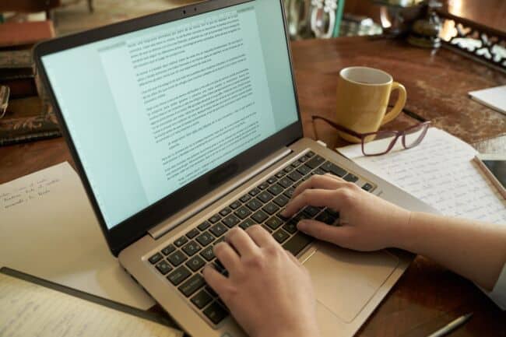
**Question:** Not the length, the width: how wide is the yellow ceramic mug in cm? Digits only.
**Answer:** 9.5

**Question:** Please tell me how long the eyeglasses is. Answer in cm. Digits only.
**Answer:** 15.8

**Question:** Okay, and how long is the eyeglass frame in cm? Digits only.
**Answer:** 15.6

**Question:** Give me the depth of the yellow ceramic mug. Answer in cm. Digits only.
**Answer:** 65.6

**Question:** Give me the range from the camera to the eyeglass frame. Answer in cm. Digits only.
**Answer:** 65.7

